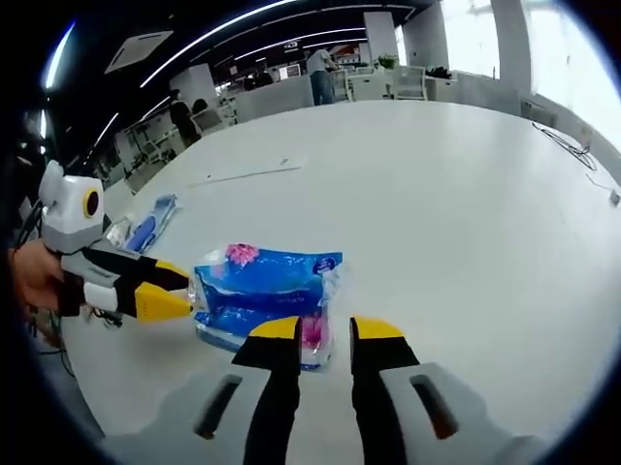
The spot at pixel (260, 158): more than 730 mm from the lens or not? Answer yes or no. No
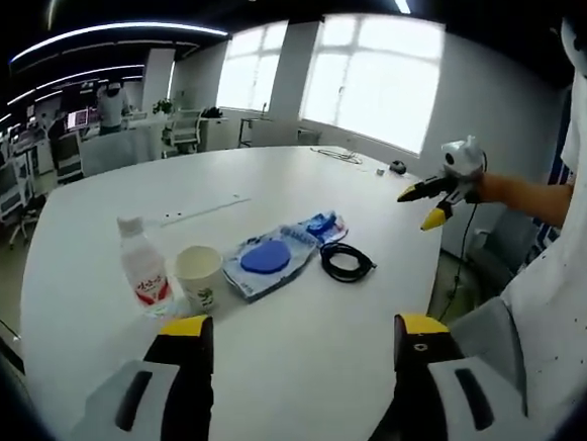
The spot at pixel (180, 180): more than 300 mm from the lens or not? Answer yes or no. Yes
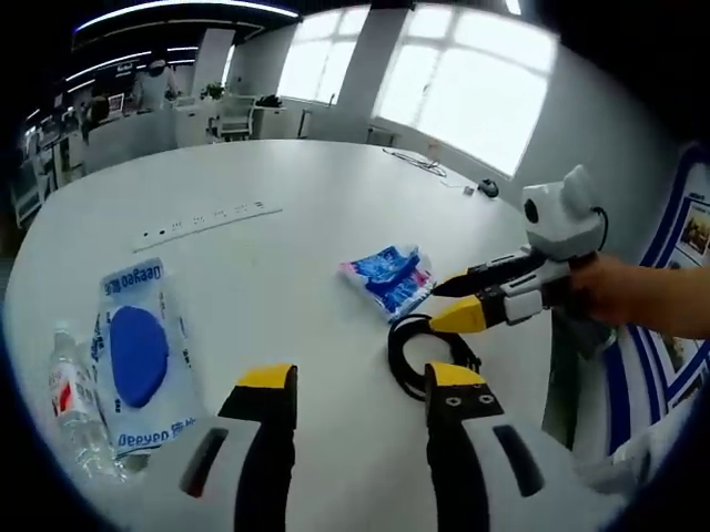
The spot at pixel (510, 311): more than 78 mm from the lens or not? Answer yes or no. Yes
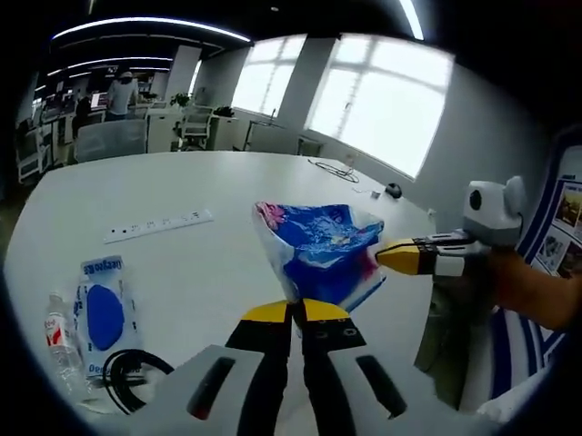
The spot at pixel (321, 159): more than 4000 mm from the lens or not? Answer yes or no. No
